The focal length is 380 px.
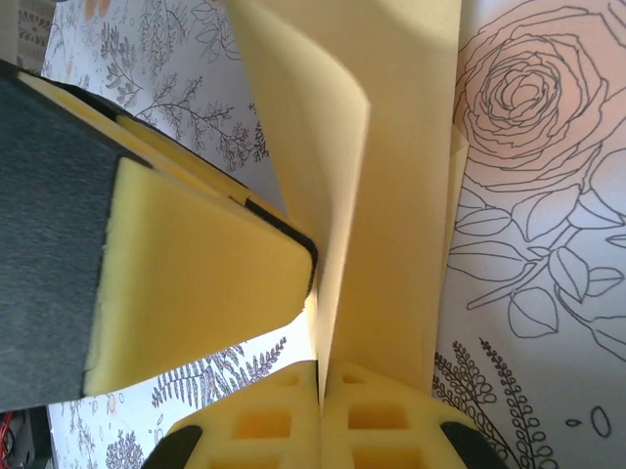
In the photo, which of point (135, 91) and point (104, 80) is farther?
point (104, 80)

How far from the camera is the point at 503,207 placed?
0.246 feet

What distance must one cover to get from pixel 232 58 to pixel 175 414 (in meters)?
0.146

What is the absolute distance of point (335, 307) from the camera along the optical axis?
3.48 inches

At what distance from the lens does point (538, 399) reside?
0.068 m

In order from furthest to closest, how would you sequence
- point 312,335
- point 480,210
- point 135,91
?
1. point 135,91
2. point 312,335
3. point 480,210

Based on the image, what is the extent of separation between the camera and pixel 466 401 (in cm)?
7.7

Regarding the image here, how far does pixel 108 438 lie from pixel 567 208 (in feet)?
0.770

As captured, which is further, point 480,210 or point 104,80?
point 104,80

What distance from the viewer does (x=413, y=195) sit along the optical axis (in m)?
0.082

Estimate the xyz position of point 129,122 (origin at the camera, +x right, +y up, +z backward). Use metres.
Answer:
(-0.047, 0.028, -0.096)

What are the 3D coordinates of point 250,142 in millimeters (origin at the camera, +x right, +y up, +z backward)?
(-23, 33, -136)

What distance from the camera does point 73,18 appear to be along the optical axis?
0.343 meters

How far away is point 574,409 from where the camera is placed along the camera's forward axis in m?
0.064

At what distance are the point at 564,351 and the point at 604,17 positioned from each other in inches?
2.32

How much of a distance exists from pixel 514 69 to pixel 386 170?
3.2 centimetres

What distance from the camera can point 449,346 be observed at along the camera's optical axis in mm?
80

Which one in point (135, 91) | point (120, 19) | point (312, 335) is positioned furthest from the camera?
point (120, 19)

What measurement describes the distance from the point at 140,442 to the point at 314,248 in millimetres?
150

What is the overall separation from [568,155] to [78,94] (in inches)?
4.25

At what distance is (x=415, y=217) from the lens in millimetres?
82

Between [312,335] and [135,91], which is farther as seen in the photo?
[135,91]

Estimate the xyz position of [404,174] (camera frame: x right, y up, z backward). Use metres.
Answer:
(0.019, 0.013, -0.083)
